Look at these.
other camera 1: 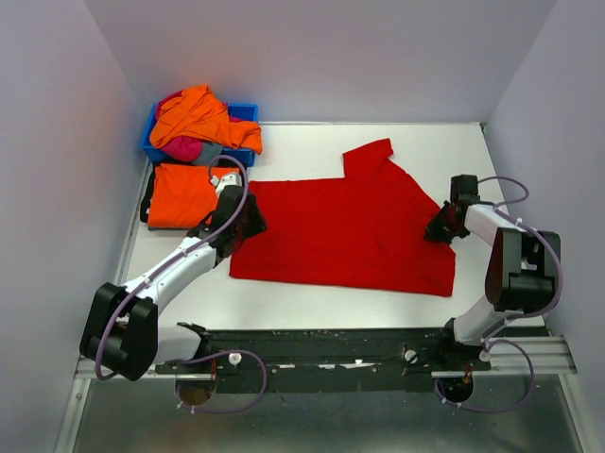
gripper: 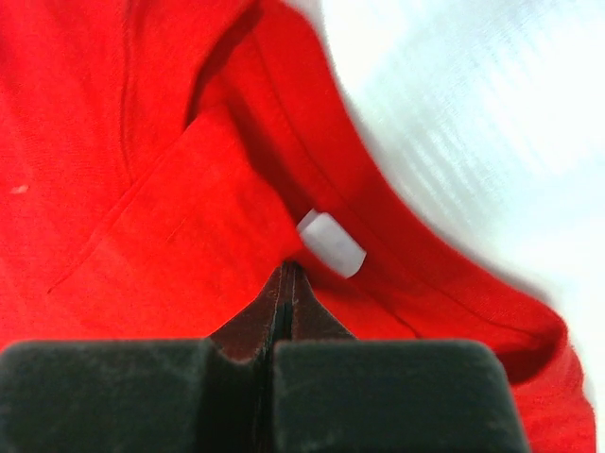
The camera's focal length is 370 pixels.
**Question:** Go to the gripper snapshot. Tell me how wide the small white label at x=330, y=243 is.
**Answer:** 1.4 cm

